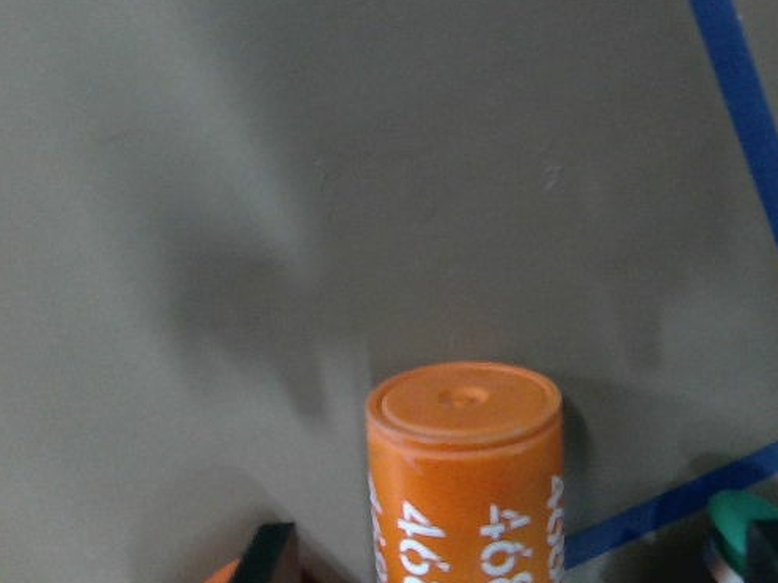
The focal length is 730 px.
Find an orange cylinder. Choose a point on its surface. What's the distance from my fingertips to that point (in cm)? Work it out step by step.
Where the fingertips would meet: at (524, 531), depth: about 16.0 cm
Orange cylinder: at (466, 432), depth: about 15.5 cm
Forward = object depth - fingertip depth = 15.5 - 16.0 = -0.5 cm
Right of the fingertips: about -1.3 cm
Down from the fingertips: about -2.3 cm
Total distance = sqrt(forward^2 + right^2 + down^2) = sqrt((-0.5)^2 + (-1.3)^2 + (-2.3)^2) = 2.7 cm
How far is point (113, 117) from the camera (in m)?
0.176
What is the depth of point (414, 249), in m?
0.188
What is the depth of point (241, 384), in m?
0.193
